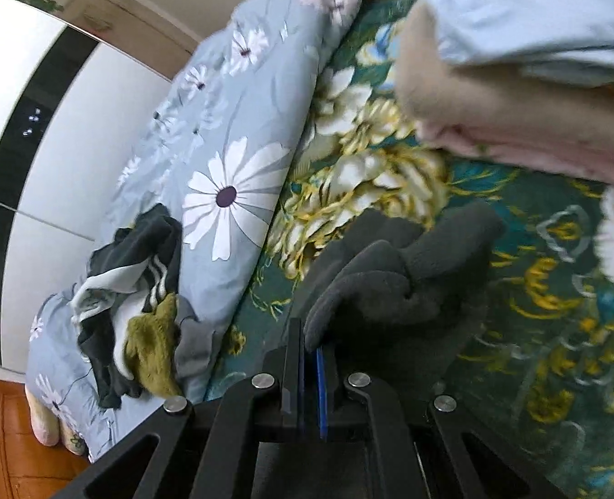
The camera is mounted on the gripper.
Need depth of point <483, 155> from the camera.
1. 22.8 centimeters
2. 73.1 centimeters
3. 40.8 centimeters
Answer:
1
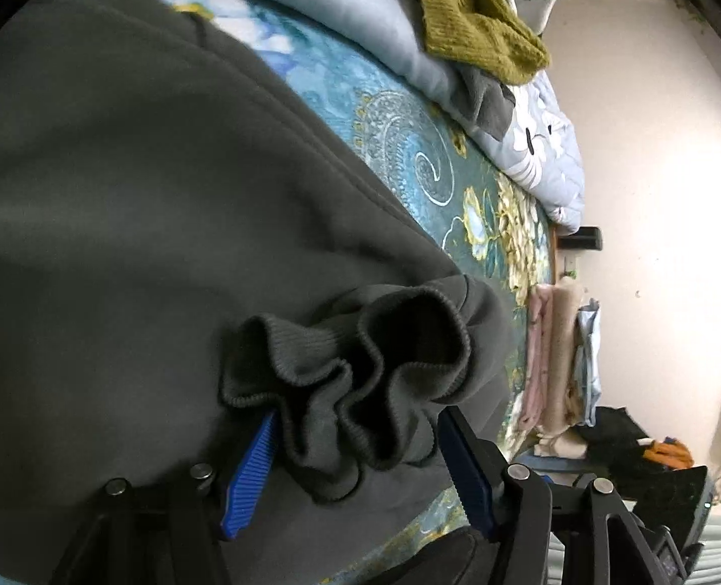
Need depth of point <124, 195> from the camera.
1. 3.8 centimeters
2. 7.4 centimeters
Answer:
2
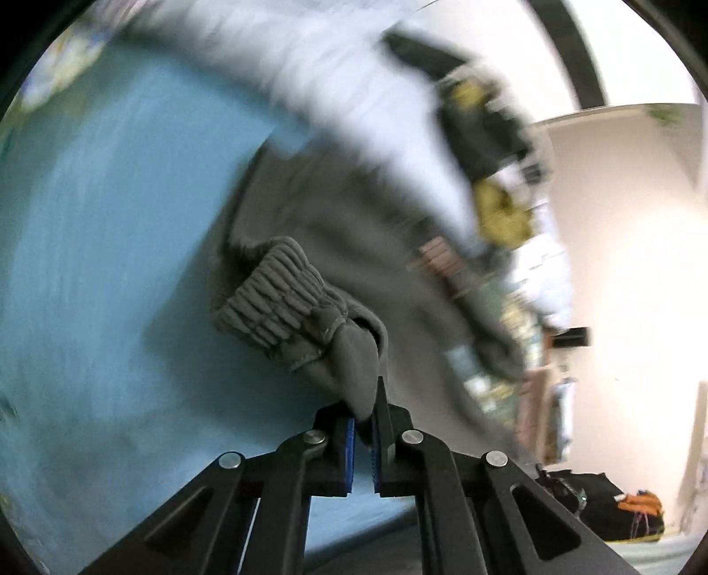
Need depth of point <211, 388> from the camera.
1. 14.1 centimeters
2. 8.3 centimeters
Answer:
1
